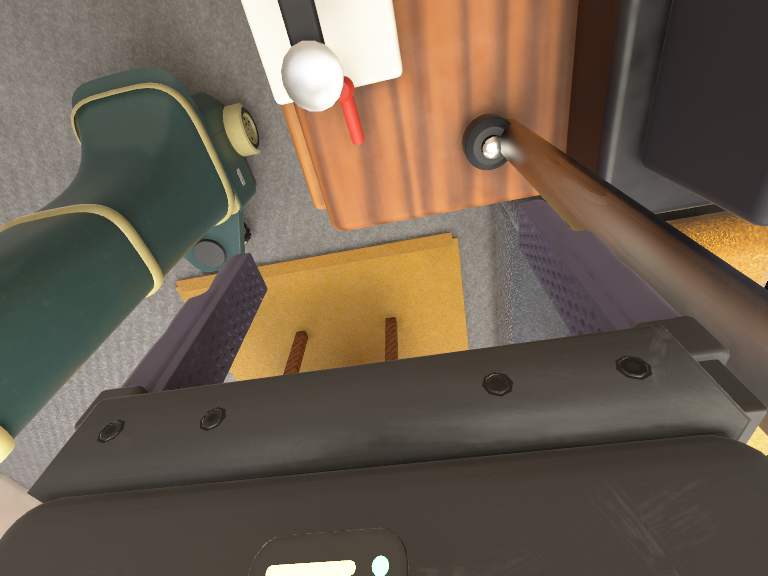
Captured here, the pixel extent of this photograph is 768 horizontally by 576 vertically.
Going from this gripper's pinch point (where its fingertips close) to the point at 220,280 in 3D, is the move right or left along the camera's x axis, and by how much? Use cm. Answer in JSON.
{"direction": "left", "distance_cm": 6.2}

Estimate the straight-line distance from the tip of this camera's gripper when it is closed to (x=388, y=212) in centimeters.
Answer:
25.9

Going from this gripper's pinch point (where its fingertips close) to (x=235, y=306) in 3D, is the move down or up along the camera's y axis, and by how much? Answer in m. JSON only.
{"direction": "down", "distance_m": 0.023}

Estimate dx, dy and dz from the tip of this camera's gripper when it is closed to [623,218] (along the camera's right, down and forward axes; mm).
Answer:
(110, -15, 12)

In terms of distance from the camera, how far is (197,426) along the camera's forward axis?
64 mm

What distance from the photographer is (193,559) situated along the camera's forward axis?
1.79 inches

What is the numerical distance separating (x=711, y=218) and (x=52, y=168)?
1.945 m

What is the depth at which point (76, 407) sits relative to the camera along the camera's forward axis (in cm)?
211.0

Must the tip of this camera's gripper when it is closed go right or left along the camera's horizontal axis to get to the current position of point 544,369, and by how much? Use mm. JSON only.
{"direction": "right", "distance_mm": 27}

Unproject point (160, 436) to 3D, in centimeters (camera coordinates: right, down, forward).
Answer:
(-4.0, 2.6, 6.4)

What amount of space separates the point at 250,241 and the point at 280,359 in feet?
2.208

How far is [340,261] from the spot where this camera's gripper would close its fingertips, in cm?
135.5

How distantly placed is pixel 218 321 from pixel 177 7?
1.330 meters

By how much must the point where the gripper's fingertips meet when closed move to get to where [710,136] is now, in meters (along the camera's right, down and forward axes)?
(0.194, -0.074, 0.061)

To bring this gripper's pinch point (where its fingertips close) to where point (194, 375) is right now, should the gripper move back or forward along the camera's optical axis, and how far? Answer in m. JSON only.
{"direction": "back", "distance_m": 0.046}

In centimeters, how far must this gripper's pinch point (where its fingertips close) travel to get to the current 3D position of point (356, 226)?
27.0

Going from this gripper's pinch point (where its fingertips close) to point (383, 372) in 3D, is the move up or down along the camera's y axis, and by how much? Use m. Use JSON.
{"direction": "down", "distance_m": 0.032}

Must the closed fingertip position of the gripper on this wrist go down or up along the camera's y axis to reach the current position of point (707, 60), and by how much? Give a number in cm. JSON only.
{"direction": "up", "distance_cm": 11.5}

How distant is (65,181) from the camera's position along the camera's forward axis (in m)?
1.326

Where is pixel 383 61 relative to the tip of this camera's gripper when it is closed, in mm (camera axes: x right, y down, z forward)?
(0, -178, 157)
